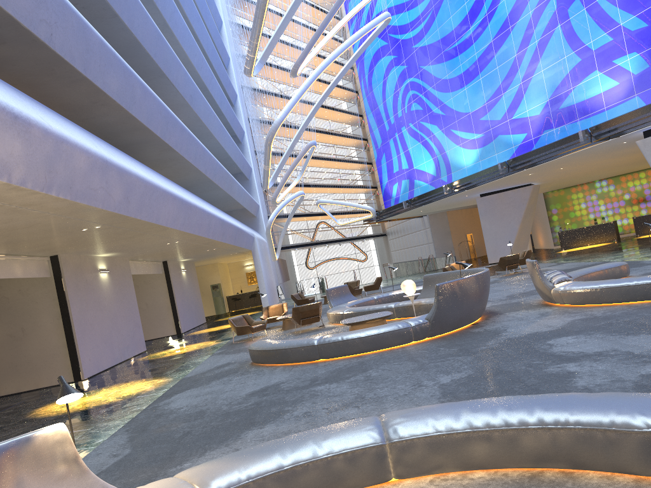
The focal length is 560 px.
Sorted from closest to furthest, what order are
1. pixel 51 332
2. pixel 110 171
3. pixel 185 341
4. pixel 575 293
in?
pixel 110 171 → pixel 575 293 → pixel 51 332 → pixel 185 341

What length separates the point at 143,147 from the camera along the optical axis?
60.6 feet

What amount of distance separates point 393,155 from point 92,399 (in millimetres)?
30191

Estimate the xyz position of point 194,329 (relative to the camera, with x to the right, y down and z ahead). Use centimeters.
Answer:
(-630, 320, 2719)

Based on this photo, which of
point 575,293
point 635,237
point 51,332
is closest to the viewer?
point 575,293

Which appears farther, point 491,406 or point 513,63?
point 513,63

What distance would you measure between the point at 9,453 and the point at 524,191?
103ft

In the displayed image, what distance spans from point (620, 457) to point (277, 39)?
1867cm

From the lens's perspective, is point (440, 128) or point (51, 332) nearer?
point (51, 332)

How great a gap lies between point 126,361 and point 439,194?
66.8 feet

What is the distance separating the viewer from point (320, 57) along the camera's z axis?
2154 inches

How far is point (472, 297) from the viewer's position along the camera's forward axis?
1084cm

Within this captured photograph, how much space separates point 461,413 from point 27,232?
9.49m

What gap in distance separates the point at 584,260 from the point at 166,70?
651 inches

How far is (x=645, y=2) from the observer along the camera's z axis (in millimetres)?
18876

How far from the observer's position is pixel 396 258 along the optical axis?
189ft

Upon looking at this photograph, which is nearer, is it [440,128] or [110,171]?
[110,171]

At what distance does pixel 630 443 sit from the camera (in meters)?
3.45

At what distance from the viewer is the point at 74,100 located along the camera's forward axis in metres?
13.3

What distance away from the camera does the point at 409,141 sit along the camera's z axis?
117 ft

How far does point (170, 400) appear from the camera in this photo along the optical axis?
9486 millimetres

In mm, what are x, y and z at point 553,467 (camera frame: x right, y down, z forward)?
(1544, 1383, 3817)

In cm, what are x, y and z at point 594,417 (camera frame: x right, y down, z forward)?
(175, 100, 366)
